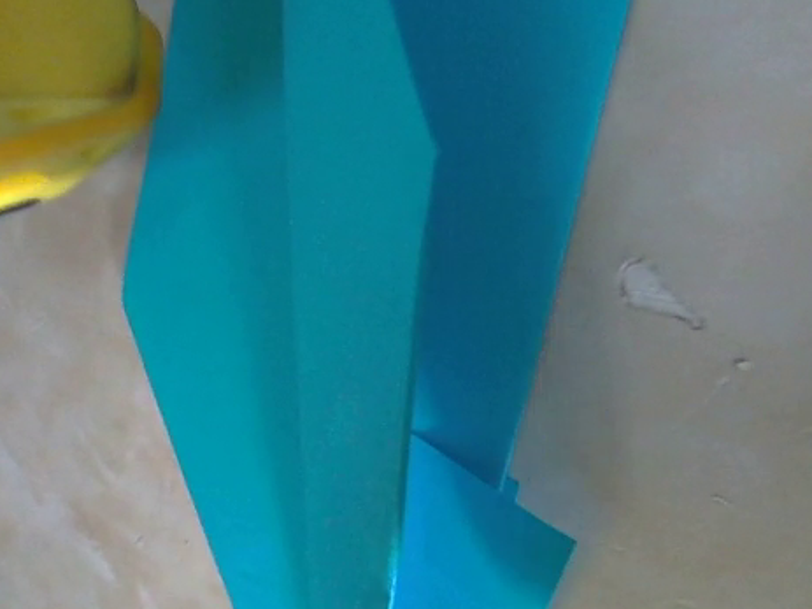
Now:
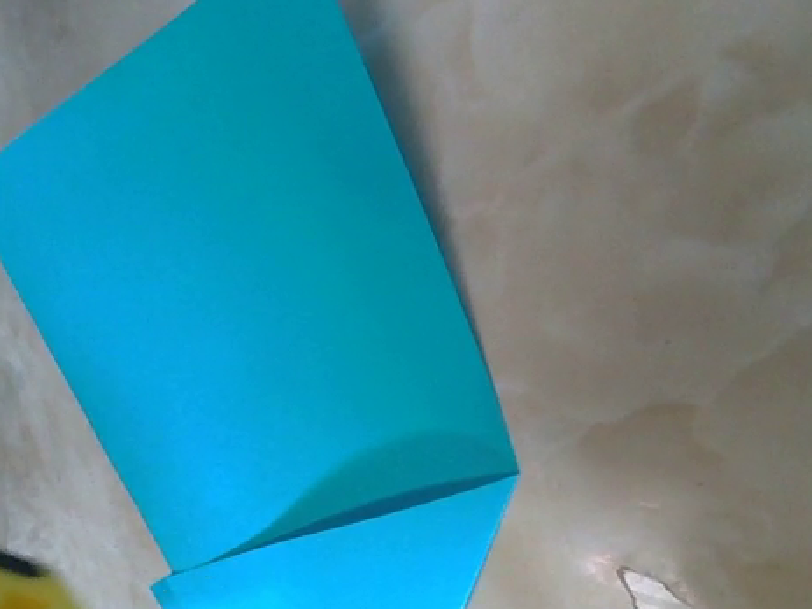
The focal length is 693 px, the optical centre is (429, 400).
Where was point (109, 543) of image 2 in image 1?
out of view
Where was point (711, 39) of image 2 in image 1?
out of view
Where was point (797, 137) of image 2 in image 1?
out of view
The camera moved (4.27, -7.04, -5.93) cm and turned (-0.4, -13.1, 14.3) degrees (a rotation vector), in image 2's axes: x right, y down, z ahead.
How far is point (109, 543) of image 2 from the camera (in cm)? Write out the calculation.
Match in image 1: out of view, so can't triangulate
Estimated depth ≈ 27.6 cm
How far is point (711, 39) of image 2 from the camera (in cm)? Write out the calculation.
Match in image 1: out of view, so can't triangulate
Estimated depth ≈ 8.1 cm
